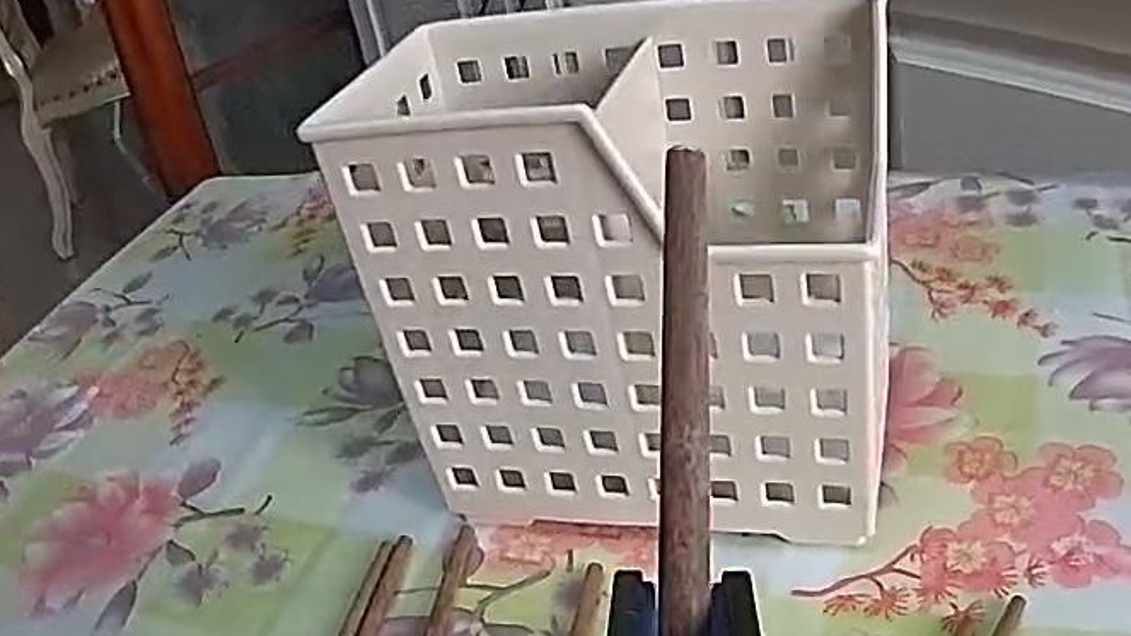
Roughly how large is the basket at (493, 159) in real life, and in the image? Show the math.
Physical size ≈ 16.0 cm
Opposite edges: (593, 7), (593, 520)
Size in the image = 520 − 7 = 513 px
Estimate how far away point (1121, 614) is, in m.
0.28
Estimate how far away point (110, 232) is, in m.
2.53
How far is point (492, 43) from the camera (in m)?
0.32
